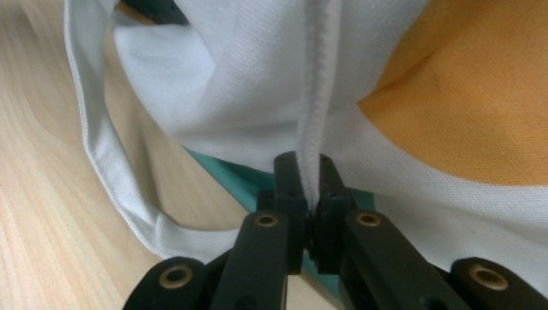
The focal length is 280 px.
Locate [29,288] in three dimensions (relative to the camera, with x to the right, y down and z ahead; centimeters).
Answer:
(-12.1, 6.6, 13.8)

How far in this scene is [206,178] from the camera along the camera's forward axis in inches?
6.85

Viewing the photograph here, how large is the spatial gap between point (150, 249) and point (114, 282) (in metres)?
0.025

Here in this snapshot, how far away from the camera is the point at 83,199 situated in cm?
16.0

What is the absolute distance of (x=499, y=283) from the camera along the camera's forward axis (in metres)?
0.053

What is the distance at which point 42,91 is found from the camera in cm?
18.8

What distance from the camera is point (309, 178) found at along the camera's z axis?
90 millimetres

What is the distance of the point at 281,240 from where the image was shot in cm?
6.3

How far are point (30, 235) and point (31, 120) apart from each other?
0.246 feet

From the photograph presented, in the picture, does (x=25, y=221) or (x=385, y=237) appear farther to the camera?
(x=25, y=221)

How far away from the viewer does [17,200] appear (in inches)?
6.10

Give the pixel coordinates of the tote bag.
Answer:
[259,84]

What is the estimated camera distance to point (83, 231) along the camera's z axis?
152 millimetres

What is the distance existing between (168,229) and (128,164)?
4.8cm

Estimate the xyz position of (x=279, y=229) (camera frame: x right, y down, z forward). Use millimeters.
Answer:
(2, 18, 68)

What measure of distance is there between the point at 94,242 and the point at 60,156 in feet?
0.194

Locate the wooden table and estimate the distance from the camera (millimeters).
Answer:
[45,194], 158 millimeters

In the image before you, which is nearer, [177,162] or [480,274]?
[480,274]

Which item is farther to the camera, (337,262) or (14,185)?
(14,185)
